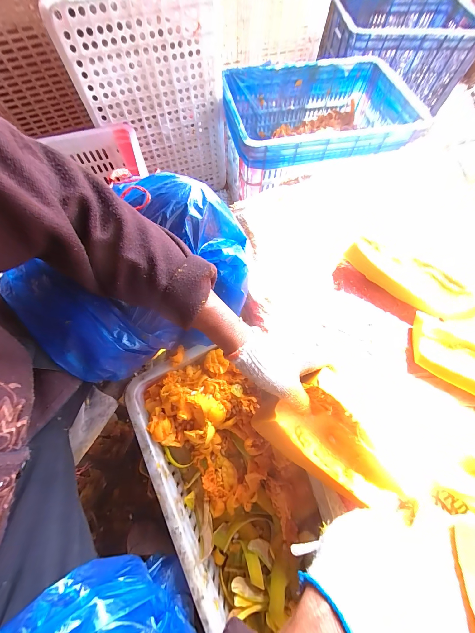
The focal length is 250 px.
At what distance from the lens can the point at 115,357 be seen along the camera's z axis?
0.288m

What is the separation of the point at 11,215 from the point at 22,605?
0.307 meters

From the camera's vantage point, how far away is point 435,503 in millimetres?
296

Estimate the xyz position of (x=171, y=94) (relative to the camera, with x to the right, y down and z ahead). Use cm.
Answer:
(-16.5, -55.1, 60.9)

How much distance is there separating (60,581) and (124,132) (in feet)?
2.606

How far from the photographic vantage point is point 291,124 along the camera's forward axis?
866 mm

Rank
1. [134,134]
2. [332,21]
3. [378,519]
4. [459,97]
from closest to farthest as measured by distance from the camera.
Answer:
[378,519] → [134,134] → [332,21] → [459,97]

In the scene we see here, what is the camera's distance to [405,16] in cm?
101.1

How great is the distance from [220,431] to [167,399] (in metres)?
0.117

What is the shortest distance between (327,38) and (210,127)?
90.2 centimetres

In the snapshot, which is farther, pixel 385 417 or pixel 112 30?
pixel 112 30

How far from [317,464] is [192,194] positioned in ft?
1.172

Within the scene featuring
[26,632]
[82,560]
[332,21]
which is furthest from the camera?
[332,21]

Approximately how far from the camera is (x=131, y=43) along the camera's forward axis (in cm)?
50.0

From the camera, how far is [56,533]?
23.3 centimetres

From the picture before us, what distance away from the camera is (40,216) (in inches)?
6.73

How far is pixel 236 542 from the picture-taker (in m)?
0.388

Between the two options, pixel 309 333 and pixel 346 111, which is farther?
pixel 346 111

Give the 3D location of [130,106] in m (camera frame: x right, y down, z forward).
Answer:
(-0.261, -0.512, 0.596)

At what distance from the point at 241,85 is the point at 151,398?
2.952 feet

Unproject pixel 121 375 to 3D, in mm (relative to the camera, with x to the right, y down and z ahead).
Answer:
(-147, 75, 311)

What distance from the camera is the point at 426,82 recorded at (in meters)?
0.954

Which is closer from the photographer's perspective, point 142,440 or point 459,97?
point 142,440
